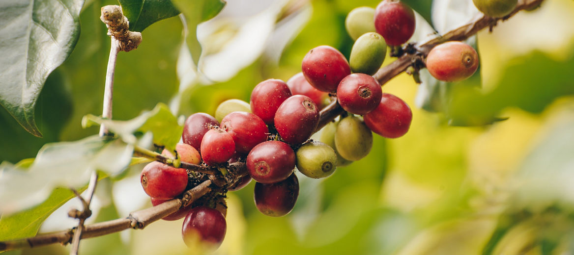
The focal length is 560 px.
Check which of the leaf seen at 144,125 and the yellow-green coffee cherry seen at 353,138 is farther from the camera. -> Seen from the camera, of the leaf seen at 144,125 and the yellow-green coffee cherry seen at 353,138 the further one is the yellow-green coffee cherry.
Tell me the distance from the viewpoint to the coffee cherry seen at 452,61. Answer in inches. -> Seen from the camera, the coffee cherry seen at 452,61 lies at a depth of 7.1 inches.
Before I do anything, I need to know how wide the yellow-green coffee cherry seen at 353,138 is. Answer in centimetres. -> The physical width of the yellow-green coffee cherry seen at 353,138 comes out to 1.3 centimetres.
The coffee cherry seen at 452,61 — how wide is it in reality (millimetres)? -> To fit around the coffee cherry seen at 452,61, the fingers should spread 13 millimetres.
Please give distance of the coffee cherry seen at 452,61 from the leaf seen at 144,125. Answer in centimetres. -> Measured in 3D, the distance from the coffee cherry seen at 452,61 to the leaf seen at 144,125 is 9.8 centimetres.
